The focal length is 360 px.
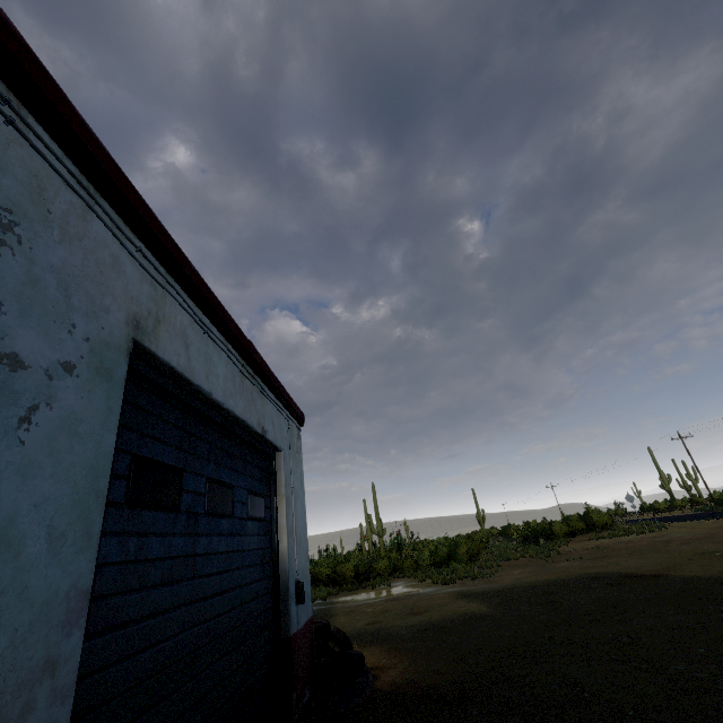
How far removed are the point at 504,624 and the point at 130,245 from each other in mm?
9790

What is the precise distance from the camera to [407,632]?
8758 millimetres

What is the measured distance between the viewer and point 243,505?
422cm

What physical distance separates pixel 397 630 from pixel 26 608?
9794mm

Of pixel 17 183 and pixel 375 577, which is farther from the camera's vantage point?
pixel 375 577

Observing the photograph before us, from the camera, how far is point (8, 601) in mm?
1401

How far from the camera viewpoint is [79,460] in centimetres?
184

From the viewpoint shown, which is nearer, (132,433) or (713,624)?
(132,433)

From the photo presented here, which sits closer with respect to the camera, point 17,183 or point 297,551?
point 17,183

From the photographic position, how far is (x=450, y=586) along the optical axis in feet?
51.7

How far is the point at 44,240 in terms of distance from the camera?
6.03ft

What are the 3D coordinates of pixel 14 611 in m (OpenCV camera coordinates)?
(-1.36, 0.98, 1.42)

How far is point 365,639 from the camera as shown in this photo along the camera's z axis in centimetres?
866

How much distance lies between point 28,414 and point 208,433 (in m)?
2.09

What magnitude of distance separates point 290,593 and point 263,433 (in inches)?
87.3

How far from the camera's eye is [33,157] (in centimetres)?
185

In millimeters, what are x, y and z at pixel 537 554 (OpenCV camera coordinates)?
(11017, 12080, 22672)

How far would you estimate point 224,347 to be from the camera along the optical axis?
3969 millimetres

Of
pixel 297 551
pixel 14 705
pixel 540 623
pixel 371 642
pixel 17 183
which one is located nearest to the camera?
pixel 14 705

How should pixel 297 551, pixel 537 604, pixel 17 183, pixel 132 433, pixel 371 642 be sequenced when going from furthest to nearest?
pixel 537 604 > pixel 371 642 > pixel 297 551 > pixel 132 433 > pixel 17 183

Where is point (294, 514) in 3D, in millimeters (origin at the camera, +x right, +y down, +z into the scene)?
(-1050, 2392, 5648)

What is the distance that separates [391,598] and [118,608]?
15568 millimetres

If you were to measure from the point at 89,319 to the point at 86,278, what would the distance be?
0.24 m
